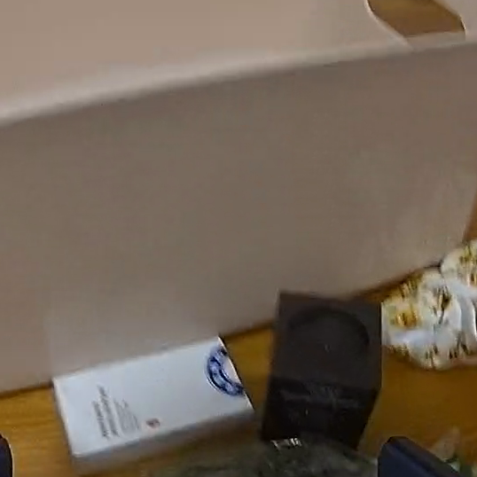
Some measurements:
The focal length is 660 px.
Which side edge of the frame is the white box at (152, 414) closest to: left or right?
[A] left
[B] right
A
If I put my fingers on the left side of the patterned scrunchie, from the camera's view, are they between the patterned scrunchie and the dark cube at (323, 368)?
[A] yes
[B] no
A
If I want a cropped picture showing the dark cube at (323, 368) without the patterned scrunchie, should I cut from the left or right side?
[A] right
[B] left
A
